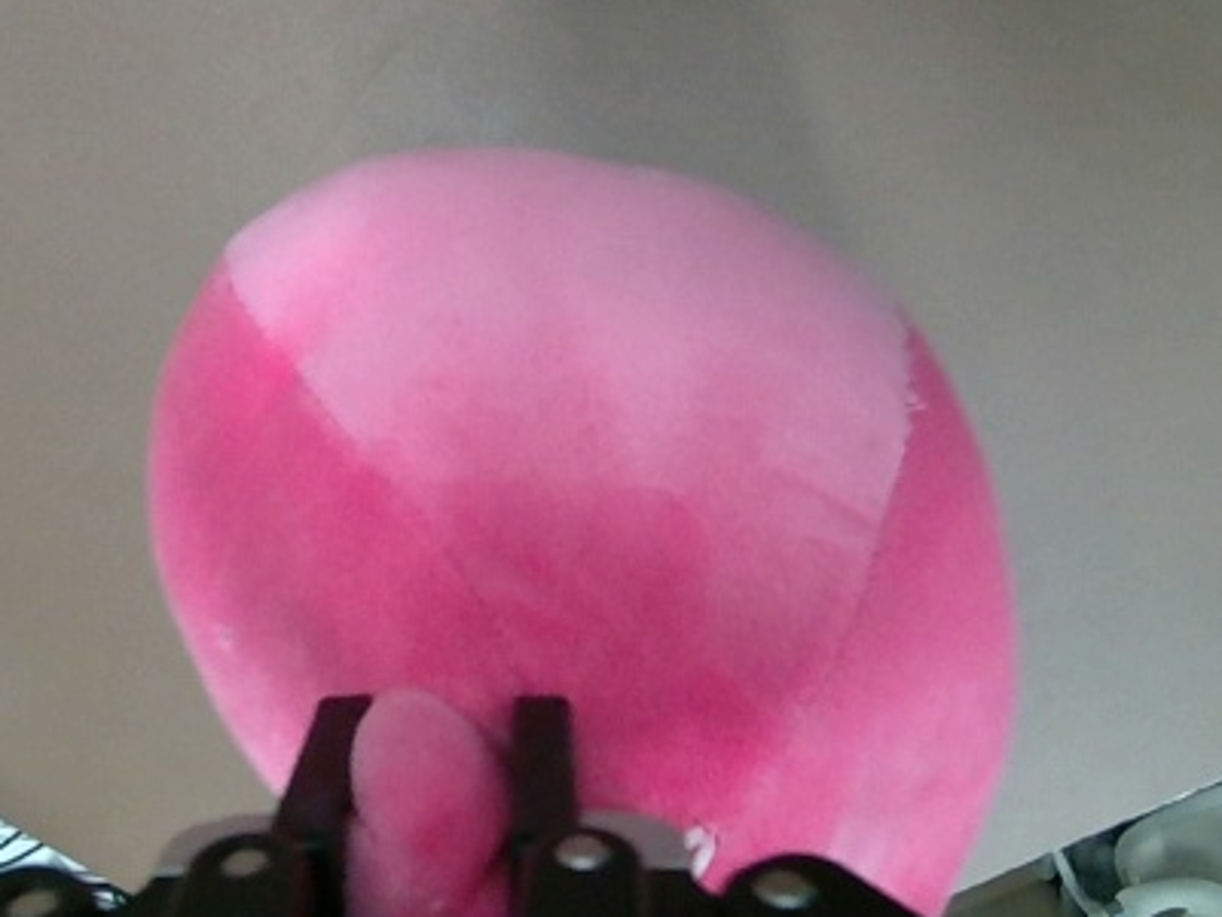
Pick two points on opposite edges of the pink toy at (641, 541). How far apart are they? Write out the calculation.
Real span ≈ 13.1 cm
Endpoints: (202, 675), (974, 440)
Span in pixels = √((974 - 202)² + (675 - 440)²) = 807 px
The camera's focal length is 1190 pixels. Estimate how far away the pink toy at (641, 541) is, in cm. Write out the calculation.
Distance from the camera = focal length × real span / span in pixels = 1190 × 13.1 / 807 = 19.3 cm
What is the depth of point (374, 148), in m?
0.479
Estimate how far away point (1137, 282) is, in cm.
63.6
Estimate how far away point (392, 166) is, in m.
0.228
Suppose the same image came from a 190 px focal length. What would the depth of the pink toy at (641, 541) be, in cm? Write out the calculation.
Distance from the camera = focal length × real span / span in pixels = 190 × 13.1 / 807 = 3.1 cm
